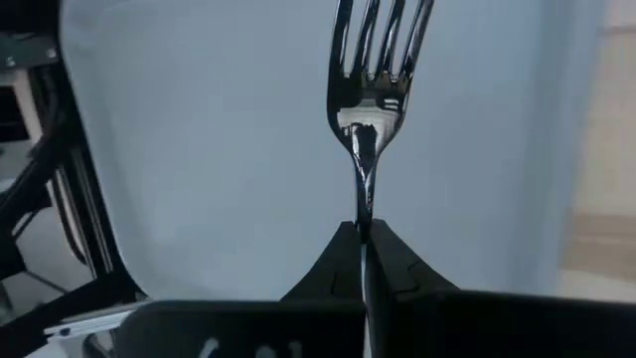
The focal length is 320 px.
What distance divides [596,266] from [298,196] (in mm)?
193

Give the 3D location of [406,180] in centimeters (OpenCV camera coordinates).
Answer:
(5.7, 0.0, 21.3)

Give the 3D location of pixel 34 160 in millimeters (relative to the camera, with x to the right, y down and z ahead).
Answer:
(-354, -25, 392)

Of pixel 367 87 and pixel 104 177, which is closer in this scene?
pixel 367 87

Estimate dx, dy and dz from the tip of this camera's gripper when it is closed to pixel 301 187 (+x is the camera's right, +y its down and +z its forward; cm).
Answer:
(-2.6, -1.3, 14.3)

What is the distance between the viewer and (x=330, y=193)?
0.242m

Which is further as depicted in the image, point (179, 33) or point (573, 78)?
point (179, 33)

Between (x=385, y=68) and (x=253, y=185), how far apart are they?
0.642 ft

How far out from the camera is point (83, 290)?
0.432 m

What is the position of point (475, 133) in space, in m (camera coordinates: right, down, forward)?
(0.090, -0.027, 0.186)

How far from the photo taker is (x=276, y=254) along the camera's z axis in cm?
28.5

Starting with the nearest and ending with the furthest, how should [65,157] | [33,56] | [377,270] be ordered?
1. [377,270]
2. [33,56]
3. [65,157]

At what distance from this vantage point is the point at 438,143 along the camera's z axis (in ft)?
0.646

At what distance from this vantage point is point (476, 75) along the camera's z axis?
178mm

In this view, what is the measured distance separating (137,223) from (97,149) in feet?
0.317

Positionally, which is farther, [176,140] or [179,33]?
[176,140]

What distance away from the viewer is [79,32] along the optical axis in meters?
0.325

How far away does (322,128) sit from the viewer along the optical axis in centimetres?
23.0

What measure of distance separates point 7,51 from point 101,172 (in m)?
0.162

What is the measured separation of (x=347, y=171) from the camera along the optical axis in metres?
0.231

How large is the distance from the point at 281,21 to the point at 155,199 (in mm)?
234

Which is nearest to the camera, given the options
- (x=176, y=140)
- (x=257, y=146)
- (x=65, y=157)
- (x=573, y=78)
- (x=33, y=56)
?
(x=573, y=78)

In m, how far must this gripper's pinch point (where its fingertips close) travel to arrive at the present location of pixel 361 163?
0.025

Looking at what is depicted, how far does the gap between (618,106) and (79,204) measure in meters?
0.522

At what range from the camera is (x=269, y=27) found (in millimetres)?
228

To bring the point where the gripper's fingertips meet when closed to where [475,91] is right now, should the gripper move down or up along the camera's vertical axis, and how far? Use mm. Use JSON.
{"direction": "up", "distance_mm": 69}

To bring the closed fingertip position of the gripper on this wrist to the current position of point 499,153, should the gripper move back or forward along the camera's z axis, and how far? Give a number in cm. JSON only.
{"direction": "forward", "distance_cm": 7.3}
